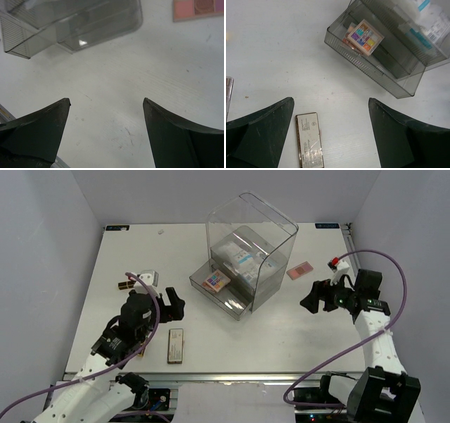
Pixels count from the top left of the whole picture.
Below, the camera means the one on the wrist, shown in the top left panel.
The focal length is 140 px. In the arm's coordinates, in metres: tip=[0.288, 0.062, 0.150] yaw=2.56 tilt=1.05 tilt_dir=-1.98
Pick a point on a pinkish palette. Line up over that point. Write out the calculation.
Pinkish palette: pixel (197, 9)
Going straight down, the gripper lands at: (128, 103)
Offset right in the picture: about 0.135 m
Offset up in the picture: about 0.173 m
Picture right, in the arm's axes = (cos(yaw), sin(yaw)) = (cos(2.56), sin(2.56)) = (-0.836, 0.549)
Picture up, in the arm's axes = (-sin(yaw), cos(yaw)) = (-0.549, -0.836)
Move = offset right * picture right + offset up * picture up = 0.135 * (-0.836, 0.549) + 0.173 * (-0.549, -0.836) = (-0.208, -0.071) m
Target = tip + move = (0.288, 0.062) + (-0.208, -0.071) = (0.080, -0.009) m
Length of the move = sqrt((-0.208)^2 + (-0.071)^2) = 0.220 m
Lined up to begin with (within 0.02 m)? 0.220 >= 0.02, so no
